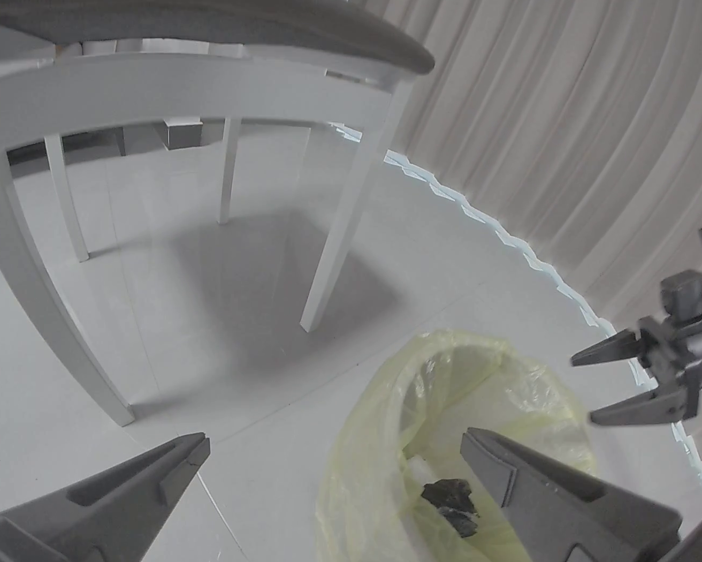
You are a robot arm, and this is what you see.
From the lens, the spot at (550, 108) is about 996mm away.
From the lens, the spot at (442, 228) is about 1080mm away.
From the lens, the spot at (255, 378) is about 395mm away.
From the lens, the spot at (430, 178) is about 1533mm away.
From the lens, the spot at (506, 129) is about 1171mm away.
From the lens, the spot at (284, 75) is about 167mm away.
